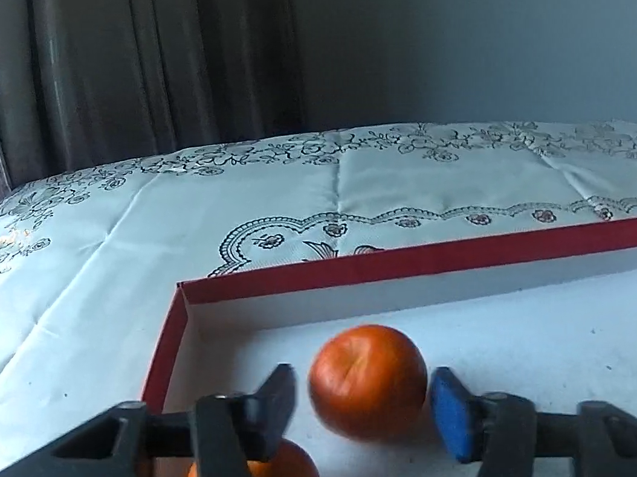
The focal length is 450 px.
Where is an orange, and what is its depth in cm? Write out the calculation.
Position in the image: (366, 378)
Edges: (367, 325), (367, 439)
Size in the image = 439 - 325 = 114 px
Real size ≈ 4.2 cm
Depth = focal length · real size / size in the image = 450 · 4.2 / 114 = 16.6 cm
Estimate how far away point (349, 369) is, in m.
0.158
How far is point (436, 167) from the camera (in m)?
0.413
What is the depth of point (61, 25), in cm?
49.4
